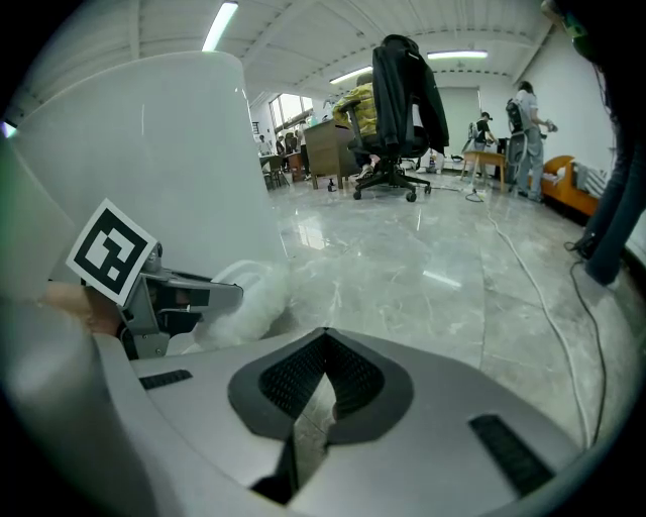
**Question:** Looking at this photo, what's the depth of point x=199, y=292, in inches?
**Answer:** 5.1 inches

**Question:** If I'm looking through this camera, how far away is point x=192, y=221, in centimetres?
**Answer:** 21.8 centimetres

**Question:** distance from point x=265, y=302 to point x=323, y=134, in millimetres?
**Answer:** 1752 millimetres

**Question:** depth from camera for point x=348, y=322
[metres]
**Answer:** 0.268 metres

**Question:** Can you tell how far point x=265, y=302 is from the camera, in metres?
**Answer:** 0.212 metres

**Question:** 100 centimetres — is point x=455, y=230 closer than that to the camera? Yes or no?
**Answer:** Yes

